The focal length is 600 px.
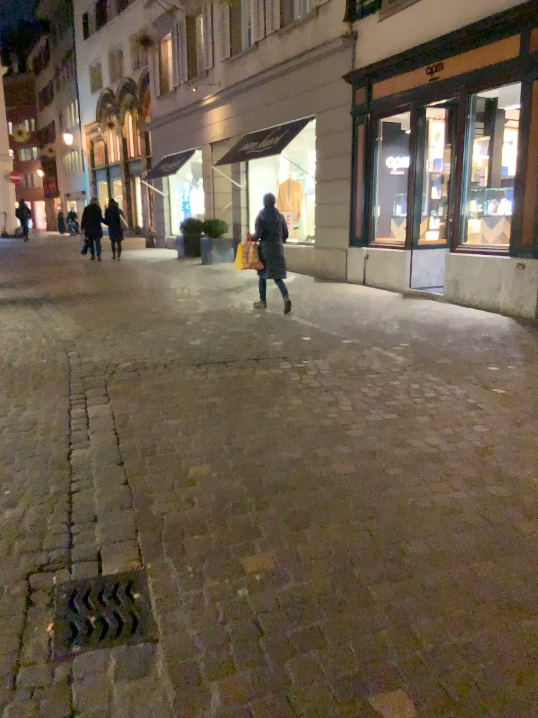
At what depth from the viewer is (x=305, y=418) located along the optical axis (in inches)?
146

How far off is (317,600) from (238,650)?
34 cm

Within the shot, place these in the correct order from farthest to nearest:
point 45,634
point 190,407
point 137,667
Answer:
point 190,407
point 45,634
point 137,667

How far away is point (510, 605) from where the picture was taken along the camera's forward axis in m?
2.00

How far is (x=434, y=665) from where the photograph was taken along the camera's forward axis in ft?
5.67

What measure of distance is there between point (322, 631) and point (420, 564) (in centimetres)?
54

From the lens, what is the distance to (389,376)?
4.57m

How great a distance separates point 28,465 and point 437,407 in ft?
8.24

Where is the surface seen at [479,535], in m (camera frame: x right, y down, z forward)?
(0.86, 0.75, 2.42)

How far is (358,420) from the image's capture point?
368 centimetres

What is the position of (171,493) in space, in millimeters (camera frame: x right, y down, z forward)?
(-452, 665, 2793)

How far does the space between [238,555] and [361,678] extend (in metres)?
0.74

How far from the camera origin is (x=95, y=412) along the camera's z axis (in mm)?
3852

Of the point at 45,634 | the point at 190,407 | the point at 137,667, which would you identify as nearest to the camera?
the point at 137,667

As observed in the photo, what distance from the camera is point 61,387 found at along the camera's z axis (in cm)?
438

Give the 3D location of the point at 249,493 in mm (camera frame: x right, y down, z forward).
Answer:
(-86, 660, 2775)

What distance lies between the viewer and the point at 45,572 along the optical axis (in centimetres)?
223

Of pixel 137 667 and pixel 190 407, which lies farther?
pixel 190 407

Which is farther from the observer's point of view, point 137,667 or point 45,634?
point 45,634

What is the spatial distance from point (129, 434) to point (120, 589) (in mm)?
1385

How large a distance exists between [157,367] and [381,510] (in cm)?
267

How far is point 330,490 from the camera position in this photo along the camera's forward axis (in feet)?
9.17
